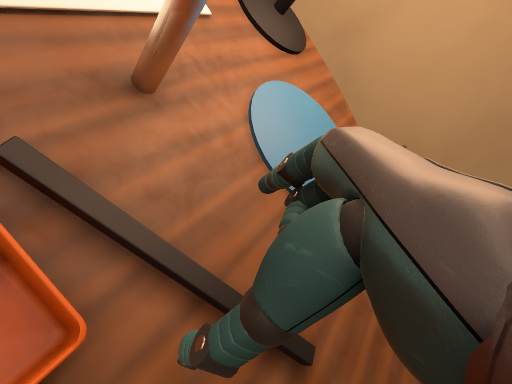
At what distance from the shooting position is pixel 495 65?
1118mm

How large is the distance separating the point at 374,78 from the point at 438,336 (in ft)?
5.00

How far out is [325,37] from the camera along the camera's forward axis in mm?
1390

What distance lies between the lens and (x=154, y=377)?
7.74 inches

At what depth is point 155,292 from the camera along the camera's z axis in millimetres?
218

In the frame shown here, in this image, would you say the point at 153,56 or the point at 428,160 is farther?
the point at 153,56

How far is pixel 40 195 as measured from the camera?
19.7cm

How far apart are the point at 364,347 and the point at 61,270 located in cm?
32.3

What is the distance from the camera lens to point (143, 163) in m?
0.25

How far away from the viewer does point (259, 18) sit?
46.6 cm

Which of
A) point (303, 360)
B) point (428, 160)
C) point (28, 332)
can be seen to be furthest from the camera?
point (303, 360)

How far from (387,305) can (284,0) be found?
1.808 feet

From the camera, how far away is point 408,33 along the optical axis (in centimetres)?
121.3

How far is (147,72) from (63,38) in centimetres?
7.6

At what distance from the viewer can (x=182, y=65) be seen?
0.33 meters

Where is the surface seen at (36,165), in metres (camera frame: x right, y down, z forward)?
(-0.146, -0.018, 0.190)

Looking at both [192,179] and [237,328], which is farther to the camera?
[192,179]

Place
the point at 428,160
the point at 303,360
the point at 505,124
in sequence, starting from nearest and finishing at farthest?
the point at 428,160, the point at 303,360, the point at 505,124

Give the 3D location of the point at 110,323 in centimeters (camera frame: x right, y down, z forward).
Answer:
(-9.8, 8.9, 19.3)

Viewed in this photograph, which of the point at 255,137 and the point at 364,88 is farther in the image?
the point at 364,88

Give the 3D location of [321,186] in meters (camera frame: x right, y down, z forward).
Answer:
(0.026, -0.002, 0.114)

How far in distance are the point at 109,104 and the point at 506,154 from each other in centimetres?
156.0

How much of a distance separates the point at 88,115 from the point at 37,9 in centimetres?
10.3
